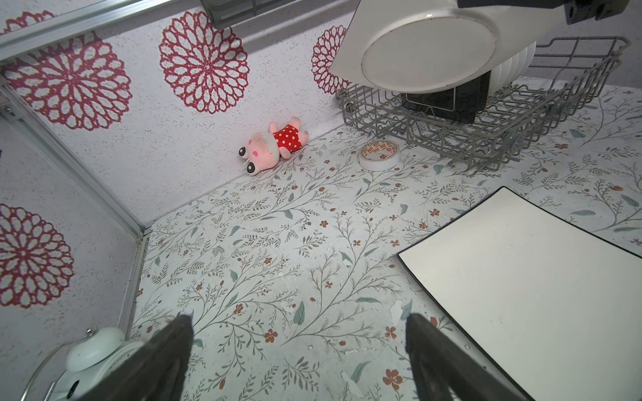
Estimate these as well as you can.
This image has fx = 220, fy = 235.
Question: What gripper opening do I need for the tape roll? [mm] No need to be exact. Say it as you would aloud.
Answer: Ninety-four millimetres.

